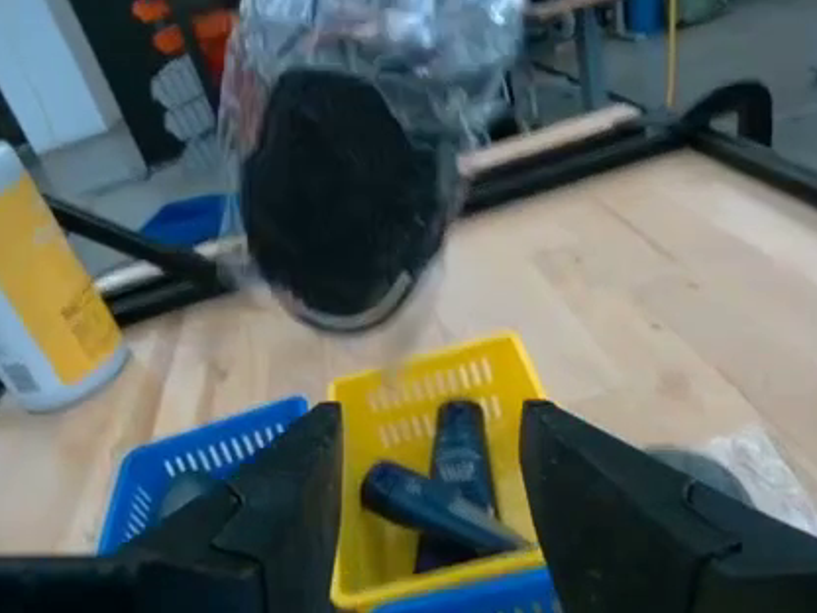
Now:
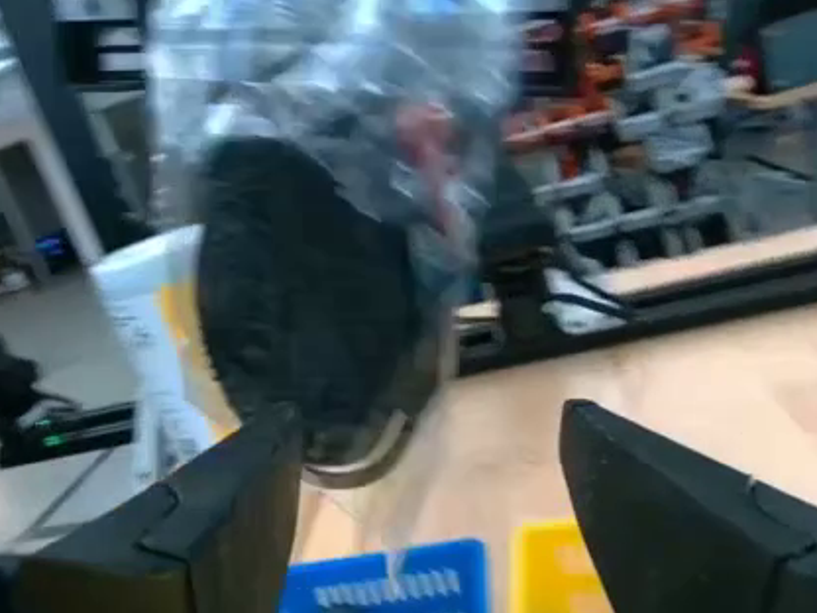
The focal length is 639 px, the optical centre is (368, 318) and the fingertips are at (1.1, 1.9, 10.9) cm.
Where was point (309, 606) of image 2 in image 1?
[159, 475]
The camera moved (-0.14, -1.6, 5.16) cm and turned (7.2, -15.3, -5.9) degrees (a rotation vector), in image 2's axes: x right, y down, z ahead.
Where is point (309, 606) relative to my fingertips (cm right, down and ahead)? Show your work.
In image 1: (159, 475)
Lens distortion: small
Corrected for the turn = (159, 475) rotated by (-7.2, 15.3, 5.9) degrees = (314, 539)
Shift in y = 539 - 606 = -67 px
Pixels from centre = 539 - 318 = 221 px
Depth = (focal length × move down - pixels from centre × move ahead) / shift = (639 × (-1.6) - 221 × 5.16) / (-67) = (-1022.4 - 1140.36) / (-67) = -2162.76 / (-67) = 32.3 cm
Right of the camera = (x - centre x) × depth / focal length = (309 - 368) × 32.3 / 639 = -3.0 cm
Down from the camera = (y - centre y) × depth / focal length = (606 - 318) × 32.3 / 639 = 14.6 cm
From the fingertips = (right, down, depth) - fingertips = (-3.0, 14.6, 32.3) - (1.1, 1.9, 10.9) = (-4.1, 12.7, 21.4) cm
Is that point where the fingertips would close? no
